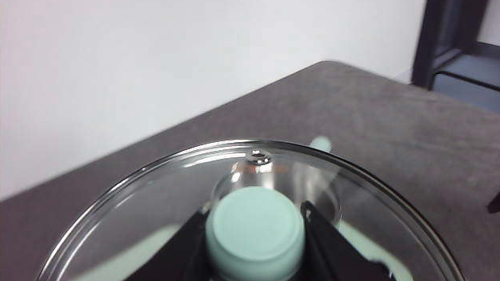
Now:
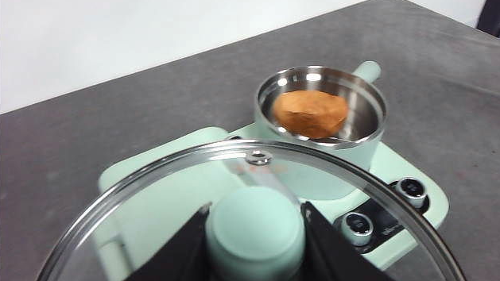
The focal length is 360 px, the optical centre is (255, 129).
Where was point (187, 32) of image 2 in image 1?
[136, 118]
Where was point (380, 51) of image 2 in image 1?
[328, 116]
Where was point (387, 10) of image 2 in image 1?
[329, 74]
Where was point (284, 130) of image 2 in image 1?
hidden
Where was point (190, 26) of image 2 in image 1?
[138, 112]
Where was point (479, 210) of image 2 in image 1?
hidden
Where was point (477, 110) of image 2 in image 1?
[427, 168]
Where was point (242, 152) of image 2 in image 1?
moved
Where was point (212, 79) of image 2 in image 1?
hidden
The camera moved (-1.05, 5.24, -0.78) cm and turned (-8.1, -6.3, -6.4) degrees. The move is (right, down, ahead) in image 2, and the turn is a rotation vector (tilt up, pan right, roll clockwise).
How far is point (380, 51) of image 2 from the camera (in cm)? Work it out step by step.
Same point in image 1: (328, 116)
Lens distortion: small
Corrected for the turn = (328, 116) rotated by (8.1, 6.3, 6.4) degrees = (376, 74)
Disparity in y = 74 - 51 = 23 px
Pixels from centre = 74 - 129 = -55 px
Depth = (focal length × move down - pixels from centre × move ahead) / disparity = (360 × 5.24 - (-55) × (-0.78)) / 23 = (1886.4 - 42.9) / 23 = 1843.5 / 23 = 80.2 cm
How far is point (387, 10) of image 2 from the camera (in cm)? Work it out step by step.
Same point in image 1: (329, 74)
Lens distortion: small
Corrected for the turn = (329, 74) rotated by (8.1, 6.3, 6.4) degrees = (383, 29)
Disparity in y = 29 - 10 = 19 px
Pixels from centre = 29 - 129 = -100 px
Depth = (focal length × move down - pixels from centre × move ahead) / disparity = (360 × 5.24 - (-100) × (-0.78)) / 19 = (1886.4 - 78) / 19 = 1808.4 / 19 = 95.2 cm
